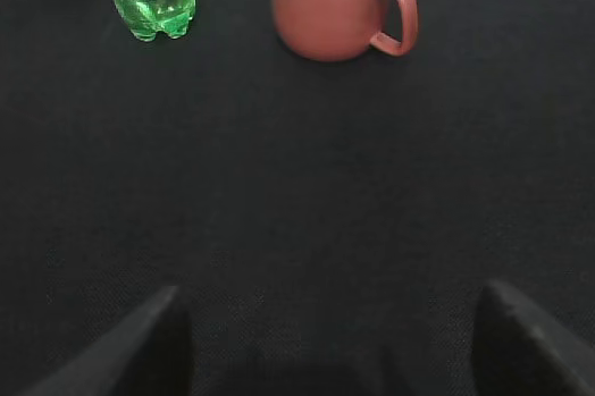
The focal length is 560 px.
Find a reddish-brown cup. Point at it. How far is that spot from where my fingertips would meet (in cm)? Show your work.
Where the fingertips would meet: pixel (334, 327), depth ≈ 12.1 cm
Reddish-brown cup: pixel (328, 1), depth ≈ 29.5 cm
Ahead = object depth − fingertip depth = 29.5 − 12.1 = 17.4 cm
Right of the fingertips ≈ -0.5 cm
Down from the fingertips ≈ -13.6 cm
Straight-line distance = √(ahead² + right² + down²) = √(17.4² + (-0.5)² + (-13.6)²) = 22.1 cm
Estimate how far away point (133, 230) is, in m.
0.257
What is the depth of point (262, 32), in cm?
34.4
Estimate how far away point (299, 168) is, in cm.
27.7
